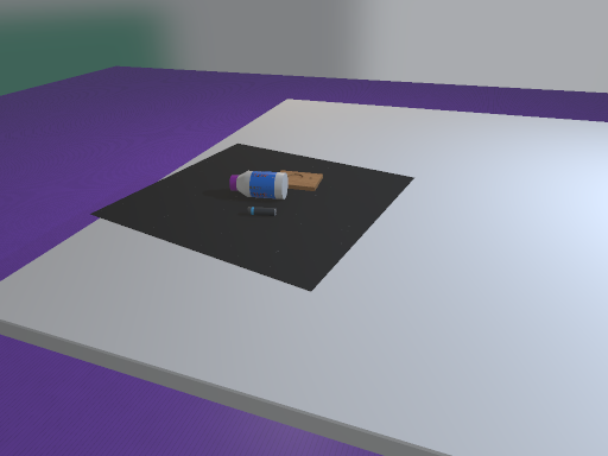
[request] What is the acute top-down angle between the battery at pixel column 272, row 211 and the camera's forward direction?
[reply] 82 degrees
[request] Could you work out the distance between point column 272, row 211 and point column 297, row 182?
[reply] 0.14 m
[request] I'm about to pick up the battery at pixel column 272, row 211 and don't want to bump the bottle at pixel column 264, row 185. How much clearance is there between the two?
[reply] 0.04 m
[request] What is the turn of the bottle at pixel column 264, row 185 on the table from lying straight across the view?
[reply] 11 degrees
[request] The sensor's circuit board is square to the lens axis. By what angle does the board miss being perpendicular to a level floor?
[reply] 30 degrees
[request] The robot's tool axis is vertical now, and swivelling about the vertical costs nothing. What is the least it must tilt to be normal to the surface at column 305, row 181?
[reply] 3 degrees
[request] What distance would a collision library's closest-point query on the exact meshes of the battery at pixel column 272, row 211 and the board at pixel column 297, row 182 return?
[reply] 0.11 m
